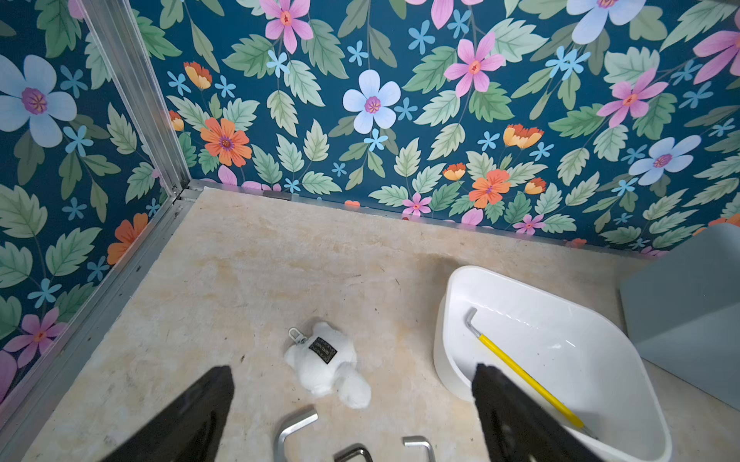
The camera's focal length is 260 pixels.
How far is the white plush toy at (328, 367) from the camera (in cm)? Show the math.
Actual size ≈ 6.8 cm
Edges: (298, 379), (356, 357)
Apparent size = sqrt((356 - 298)^2 + (379 - 357)^2) = 62 px
Distance = focal length * actual size / apparent size = 260 * 6.8 / 62 = 28.5 cm
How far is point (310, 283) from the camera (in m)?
0.393
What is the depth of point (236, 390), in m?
0.290
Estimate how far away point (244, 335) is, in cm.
33.0
